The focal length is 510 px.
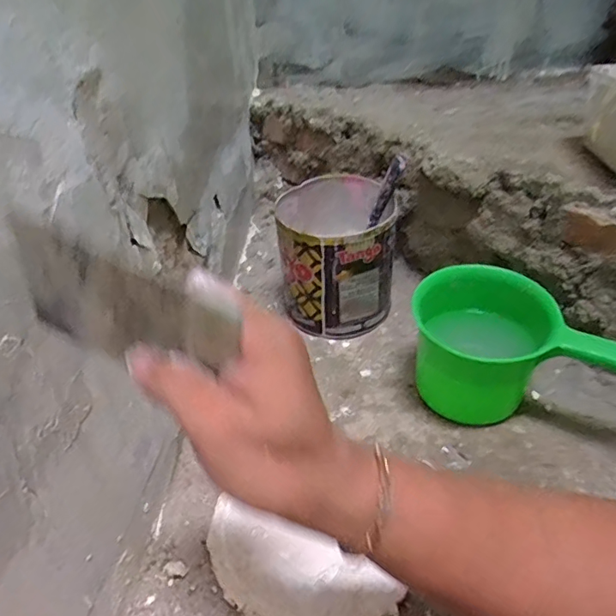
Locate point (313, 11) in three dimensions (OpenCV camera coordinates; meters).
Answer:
(0.009, -0.489, 0.849)

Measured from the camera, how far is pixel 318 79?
0.913 m

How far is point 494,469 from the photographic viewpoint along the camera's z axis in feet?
1.644

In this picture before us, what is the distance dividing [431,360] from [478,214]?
0.608 ft

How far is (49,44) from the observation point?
299 mm

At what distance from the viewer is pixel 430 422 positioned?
1.792 feet

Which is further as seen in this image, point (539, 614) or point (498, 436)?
point (498, 436)

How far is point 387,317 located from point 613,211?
0.292 metres

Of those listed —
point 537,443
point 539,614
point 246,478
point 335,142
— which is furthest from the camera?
point 335,142

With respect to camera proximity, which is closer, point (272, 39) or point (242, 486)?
point (242, 486)

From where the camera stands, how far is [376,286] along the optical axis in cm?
63.6

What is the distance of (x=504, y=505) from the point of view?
0.846ft

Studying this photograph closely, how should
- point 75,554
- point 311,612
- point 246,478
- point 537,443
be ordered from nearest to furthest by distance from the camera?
point 246,478
point 75,554
point 311,612
point 537,443

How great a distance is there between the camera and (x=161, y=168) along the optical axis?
48.4 centimetres

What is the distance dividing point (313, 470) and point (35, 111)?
24.1 cm

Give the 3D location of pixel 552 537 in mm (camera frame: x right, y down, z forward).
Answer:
(120, 113, 254)

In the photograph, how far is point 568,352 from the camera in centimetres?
46.1

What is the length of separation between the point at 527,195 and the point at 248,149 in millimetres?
460

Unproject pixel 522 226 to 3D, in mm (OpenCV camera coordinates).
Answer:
(236, -89, 565)

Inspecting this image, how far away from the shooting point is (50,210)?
28.9 cm

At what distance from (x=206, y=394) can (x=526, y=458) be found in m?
0.408

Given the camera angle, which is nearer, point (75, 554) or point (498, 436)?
point (75, 554)

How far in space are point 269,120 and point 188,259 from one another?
1.298ft
